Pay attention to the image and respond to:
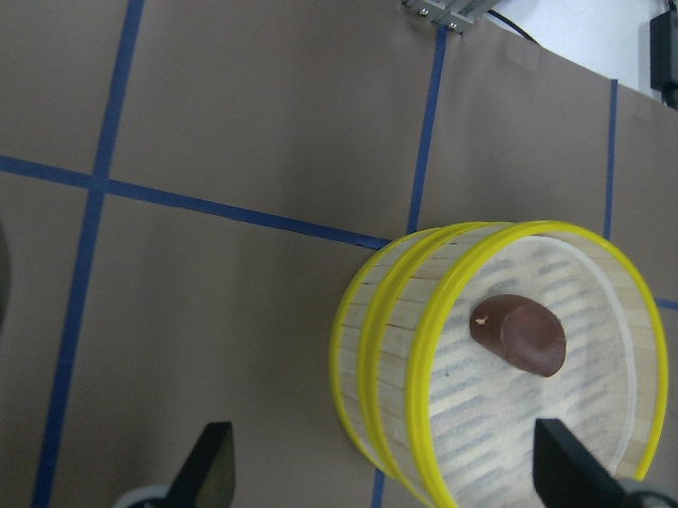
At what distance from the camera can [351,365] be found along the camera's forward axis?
0.35m

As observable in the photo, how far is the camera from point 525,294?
0.36 meters

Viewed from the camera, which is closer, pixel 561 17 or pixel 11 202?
pixel 11 202

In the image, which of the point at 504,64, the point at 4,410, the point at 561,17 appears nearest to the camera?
the point at 4,410

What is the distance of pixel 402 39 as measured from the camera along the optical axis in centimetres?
43.2

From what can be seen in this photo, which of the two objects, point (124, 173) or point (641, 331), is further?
point (641, 331)

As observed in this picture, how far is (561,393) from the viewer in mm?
369

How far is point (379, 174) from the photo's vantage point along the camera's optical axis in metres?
0.42

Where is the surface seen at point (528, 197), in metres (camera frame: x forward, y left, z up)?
(0.484, -0.182, 0.055)

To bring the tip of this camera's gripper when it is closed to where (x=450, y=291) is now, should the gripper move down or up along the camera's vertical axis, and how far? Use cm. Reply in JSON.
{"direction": "up", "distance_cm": 3.6}

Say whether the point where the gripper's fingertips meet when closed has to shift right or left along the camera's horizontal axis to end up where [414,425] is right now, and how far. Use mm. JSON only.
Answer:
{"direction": "right", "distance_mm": 29}

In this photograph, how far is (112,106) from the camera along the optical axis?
335 millimetres

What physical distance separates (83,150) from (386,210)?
9.10 inches

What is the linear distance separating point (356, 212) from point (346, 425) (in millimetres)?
171

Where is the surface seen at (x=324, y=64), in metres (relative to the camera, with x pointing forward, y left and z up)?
(0.401, 0.015, 0.155)

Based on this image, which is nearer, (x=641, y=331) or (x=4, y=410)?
(x=4, y=410)

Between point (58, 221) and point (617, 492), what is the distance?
331mm

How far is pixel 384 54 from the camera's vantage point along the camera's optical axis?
42.4 centimetres

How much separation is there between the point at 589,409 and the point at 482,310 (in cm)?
14.1

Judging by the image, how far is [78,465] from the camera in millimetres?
316

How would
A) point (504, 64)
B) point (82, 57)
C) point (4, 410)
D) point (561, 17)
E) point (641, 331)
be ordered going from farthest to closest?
1. point (561, 17)
2. point (504, 64)
3. point (641, 331)
4. point (82, 57)
5. point (4, 410)

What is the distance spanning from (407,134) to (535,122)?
153 millimetres

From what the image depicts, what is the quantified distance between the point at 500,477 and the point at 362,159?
0.26 m

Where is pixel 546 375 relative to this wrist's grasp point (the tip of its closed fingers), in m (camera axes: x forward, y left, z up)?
(0.163, -0.122, -0.022)

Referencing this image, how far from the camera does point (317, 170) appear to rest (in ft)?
1.29

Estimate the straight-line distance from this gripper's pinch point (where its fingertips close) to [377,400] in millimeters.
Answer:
165

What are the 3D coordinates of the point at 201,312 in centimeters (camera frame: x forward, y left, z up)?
(35.2, 10.2, -4.3)
